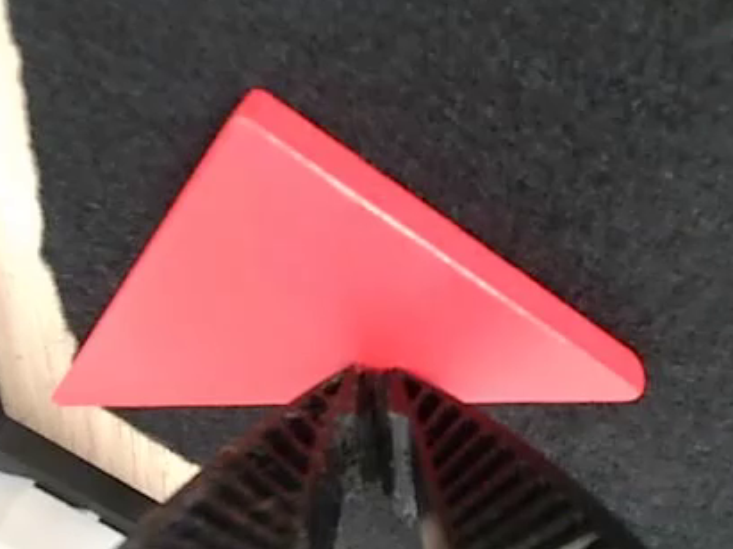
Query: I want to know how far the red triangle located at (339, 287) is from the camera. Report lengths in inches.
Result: Roughly 4.8 in.
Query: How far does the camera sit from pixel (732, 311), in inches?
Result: Roughly 4.1 in.
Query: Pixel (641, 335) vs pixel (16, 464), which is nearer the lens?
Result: Pixel (641, 335).
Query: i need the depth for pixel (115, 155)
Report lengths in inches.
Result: Roughly 4.7 in.
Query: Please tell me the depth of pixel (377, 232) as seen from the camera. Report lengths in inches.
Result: Roughly 4.4 in.
